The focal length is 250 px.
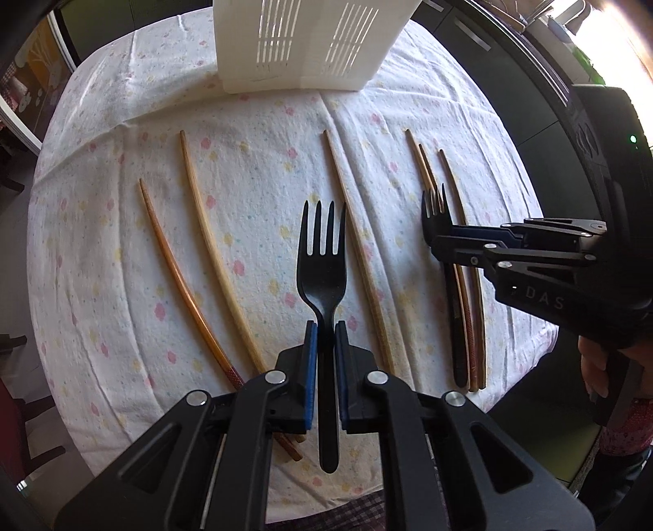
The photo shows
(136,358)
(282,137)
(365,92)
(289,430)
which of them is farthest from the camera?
(365,92)

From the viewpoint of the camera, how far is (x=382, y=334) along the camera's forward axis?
16.4 cm

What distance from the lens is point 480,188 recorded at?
215 mm

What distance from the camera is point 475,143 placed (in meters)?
0.227

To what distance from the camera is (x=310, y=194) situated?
16.9 centimetres

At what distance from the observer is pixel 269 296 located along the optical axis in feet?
0.503

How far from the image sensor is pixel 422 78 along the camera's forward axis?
22.6 cm

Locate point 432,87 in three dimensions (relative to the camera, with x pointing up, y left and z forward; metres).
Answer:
(0.220, -0.132, 0.227)

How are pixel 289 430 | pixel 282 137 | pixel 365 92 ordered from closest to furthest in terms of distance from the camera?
1. pixel 289 430
2. pixel 282 137
3. pixel 365 92

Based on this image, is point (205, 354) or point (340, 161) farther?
point (340, 161)

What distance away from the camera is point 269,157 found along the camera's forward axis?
16.6 centimetres

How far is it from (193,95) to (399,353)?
0.881ft

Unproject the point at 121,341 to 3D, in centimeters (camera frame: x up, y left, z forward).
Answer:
(-5.0, 13.7, 12.3)

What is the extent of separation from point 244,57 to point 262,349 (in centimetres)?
20.7

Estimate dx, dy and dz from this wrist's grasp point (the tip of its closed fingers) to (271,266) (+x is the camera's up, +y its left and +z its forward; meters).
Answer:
(0.036, 0.033, 0.026)

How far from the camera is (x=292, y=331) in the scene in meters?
0.154

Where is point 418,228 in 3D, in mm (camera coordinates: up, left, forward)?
(31, -74, 187)

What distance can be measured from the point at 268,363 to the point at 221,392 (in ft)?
0.123

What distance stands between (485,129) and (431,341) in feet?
0.913

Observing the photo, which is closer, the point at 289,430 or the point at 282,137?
the point at 289,430

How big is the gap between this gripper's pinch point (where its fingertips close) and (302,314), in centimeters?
3.0

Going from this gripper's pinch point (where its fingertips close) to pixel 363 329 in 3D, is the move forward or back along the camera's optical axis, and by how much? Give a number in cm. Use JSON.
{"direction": "forward", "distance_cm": 3.4}

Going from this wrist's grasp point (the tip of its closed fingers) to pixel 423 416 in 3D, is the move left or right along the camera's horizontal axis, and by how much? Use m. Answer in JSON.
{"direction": "right", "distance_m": 0.031}

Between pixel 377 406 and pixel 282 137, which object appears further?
pixel 282 137

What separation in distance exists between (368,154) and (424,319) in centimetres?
13.6

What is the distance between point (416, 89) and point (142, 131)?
0.278m

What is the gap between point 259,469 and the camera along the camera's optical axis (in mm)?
43
